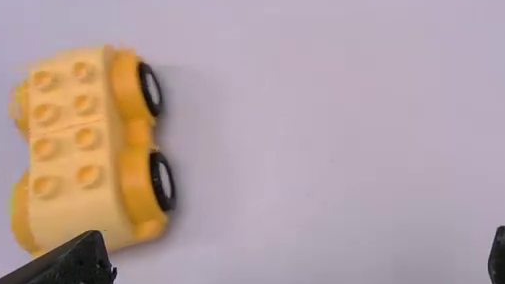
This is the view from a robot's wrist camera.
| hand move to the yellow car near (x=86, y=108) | left 9 centimetres, up 0 centimetres, forward 7 centimetres |
